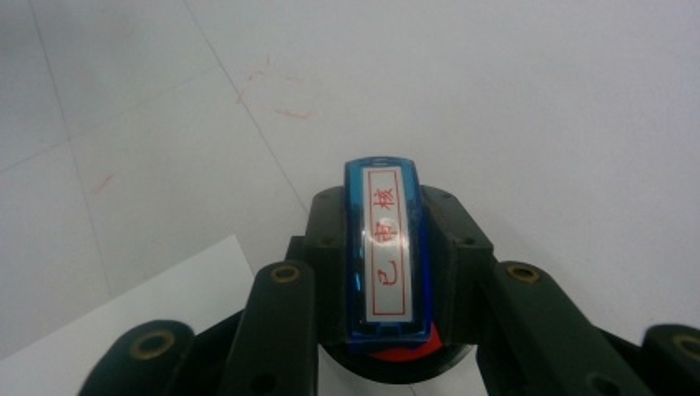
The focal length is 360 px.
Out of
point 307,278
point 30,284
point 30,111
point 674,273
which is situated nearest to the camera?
point 307,278

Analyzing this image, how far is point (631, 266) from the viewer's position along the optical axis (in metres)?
0.139

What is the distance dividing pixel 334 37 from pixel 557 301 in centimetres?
18.8

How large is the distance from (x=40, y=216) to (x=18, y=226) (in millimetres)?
11

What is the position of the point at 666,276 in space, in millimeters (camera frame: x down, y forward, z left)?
(30, 137, -121)

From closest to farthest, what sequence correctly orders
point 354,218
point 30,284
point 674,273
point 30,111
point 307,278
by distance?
1. point 307,278
2. point 354,218
3. point 674,273
4. point 30,284
5. point 30,111

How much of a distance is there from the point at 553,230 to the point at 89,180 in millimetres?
221

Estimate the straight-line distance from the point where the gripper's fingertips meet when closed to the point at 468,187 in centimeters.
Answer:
6.6

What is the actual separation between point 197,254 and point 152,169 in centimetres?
5.6

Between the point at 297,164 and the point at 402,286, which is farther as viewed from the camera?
the point at 297,164

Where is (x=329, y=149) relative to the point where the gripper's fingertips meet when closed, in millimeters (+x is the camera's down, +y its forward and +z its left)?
(-30, 63, 19)

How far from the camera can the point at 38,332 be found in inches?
5.97

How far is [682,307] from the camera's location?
13.2cm

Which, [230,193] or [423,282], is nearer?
[423,282]

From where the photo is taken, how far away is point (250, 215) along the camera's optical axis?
0.165 metres

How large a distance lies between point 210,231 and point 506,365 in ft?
0.446

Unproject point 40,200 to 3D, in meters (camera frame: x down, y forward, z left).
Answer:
(0.002, 0.180, 0.156)

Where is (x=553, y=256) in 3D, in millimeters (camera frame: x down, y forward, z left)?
(24, 144, -82)

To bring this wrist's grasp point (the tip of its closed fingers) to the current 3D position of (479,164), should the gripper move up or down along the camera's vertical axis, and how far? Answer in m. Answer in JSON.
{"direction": "up", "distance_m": 0.022}

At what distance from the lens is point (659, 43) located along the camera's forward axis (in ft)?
0.602

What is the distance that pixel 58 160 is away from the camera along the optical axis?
18.9 cm

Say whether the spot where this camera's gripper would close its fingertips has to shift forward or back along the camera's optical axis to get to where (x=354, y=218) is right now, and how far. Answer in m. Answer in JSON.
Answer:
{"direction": "back", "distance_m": 0.022}

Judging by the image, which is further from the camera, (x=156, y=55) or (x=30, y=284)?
(x=156, y=55)

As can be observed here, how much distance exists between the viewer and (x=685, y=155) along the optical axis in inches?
6.17

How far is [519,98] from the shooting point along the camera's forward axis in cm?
17.8

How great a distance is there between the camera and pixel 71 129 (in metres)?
0.198

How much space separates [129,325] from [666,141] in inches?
9.76
